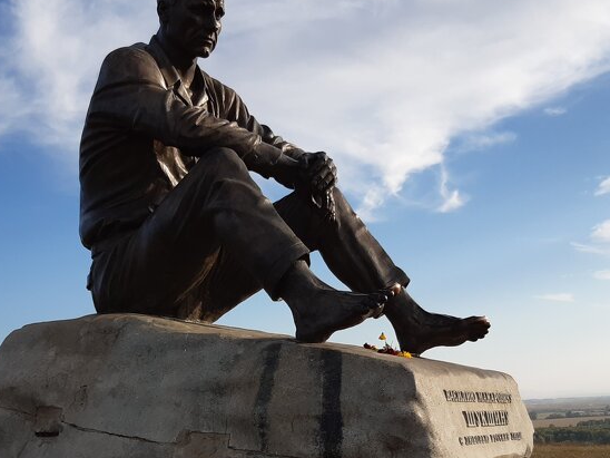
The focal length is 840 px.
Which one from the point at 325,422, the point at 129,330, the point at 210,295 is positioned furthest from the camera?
the point at 210,295

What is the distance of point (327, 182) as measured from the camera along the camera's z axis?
18.6 ft

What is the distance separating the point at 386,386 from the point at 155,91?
2599 millimetres

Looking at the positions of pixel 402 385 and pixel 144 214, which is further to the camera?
pixel 144 214

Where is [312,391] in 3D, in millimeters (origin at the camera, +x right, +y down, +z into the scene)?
(39, 909, 4653)

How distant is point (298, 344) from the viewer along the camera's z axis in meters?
4.88

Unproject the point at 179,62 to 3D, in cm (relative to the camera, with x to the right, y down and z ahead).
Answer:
(-97, -127, 654)

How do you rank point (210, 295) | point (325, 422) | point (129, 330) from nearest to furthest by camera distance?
1. point (325, 422)
2. point (129, 330)
3. point (210, 295)

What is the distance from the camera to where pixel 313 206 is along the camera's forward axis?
580 centimetres

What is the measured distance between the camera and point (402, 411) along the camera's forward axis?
14.8 ft

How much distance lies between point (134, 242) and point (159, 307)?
1.69 feet

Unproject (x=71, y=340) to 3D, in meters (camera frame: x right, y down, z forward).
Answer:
(-1.56, 0.74, 5.53)

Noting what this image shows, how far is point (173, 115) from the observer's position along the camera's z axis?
222 inches

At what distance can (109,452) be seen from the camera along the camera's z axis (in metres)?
4.95

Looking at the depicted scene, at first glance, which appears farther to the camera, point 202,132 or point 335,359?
point 202,132

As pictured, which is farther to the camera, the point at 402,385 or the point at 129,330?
the point at 129,330

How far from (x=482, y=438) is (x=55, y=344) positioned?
2.89 metres

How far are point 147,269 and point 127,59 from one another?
1.51 metres

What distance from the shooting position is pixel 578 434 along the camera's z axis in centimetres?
5960

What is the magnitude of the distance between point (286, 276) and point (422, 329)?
139 cm

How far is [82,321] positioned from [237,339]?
1234 mm

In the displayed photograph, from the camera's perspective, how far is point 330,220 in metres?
5.86

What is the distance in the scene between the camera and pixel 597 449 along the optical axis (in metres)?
24.5
